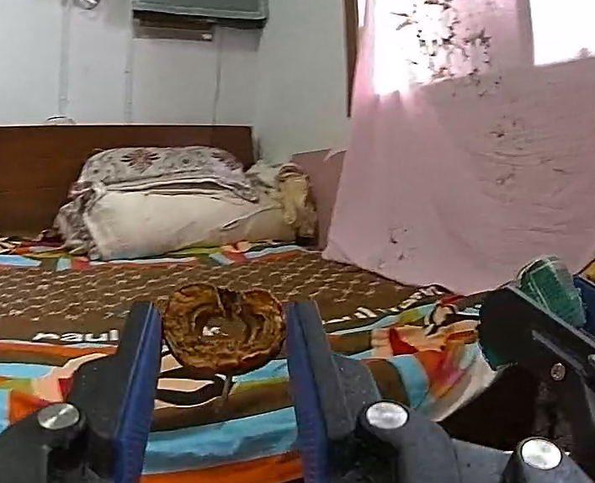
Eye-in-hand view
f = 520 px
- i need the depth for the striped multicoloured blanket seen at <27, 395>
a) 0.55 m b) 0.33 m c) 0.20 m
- a)
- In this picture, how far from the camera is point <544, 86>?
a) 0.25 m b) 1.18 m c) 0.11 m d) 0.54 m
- b)
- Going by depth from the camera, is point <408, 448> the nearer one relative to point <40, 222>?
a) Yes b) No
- a)
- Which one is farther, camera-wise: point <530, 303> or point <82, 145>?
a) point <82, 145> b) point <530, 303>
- a)
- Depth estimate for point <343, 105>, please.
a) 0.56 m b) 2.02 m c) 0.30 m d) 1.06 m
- b)
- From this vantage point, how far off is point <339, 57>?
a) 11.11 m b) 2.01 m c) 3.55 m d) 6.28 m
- b)
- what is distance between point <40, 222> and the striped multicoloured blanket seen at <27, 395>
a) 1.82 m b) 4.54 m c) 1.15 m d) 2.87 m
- a)
